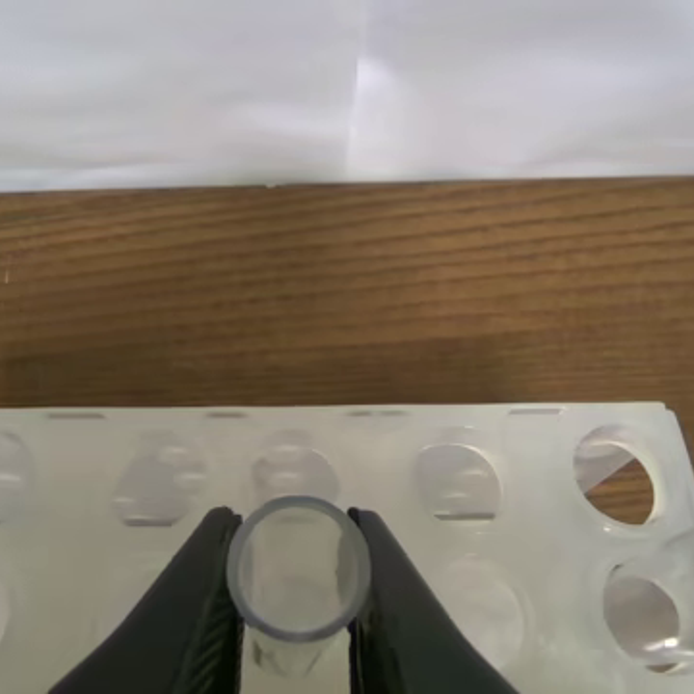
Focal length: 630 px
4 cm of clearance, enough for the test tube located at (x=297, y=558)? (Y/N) Y
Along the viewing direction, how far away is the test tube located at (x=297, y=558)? roughly 0.080 m
